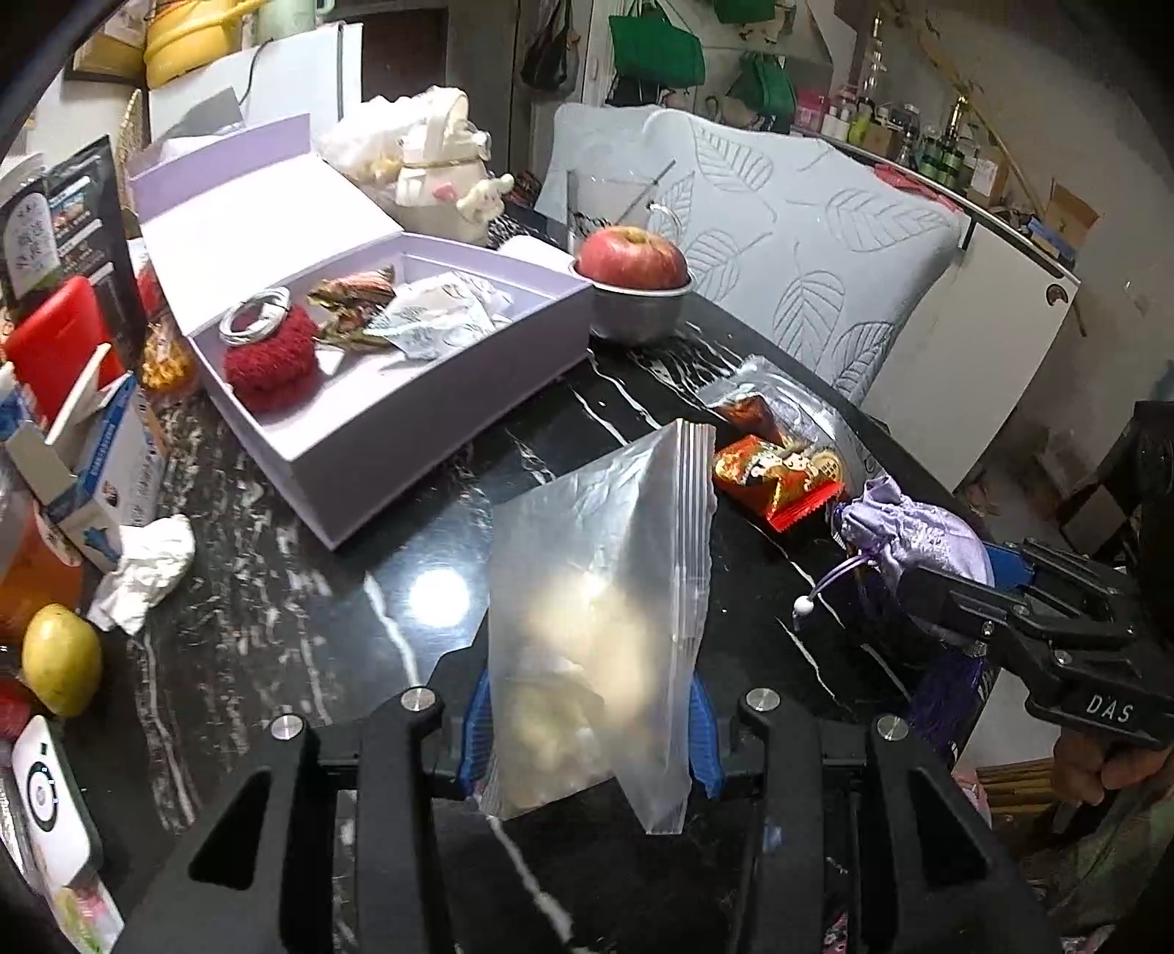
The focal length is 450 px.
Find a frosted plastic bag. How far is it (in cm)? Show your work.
Pixel: (601, 558)
Edges: (489, 612), (702, 630)
Size in pixels = √((702 - 489)² + (630 - 612)²) = 214 px
True size ≈ 4.2 cm
Depth = focal length · true size / size in pixels = 450 · 4.2 / 214 = 8.8 cm
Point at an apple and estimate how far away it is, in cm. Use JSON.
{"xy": [625, 256], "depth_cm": 26.9}
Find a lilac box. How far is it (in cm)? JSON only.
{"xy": [279, 216], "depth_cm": 28.6}
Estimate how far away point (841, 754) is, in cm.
6.3
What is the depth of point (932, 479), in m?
0.270
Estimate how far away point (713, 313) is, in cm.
38.9
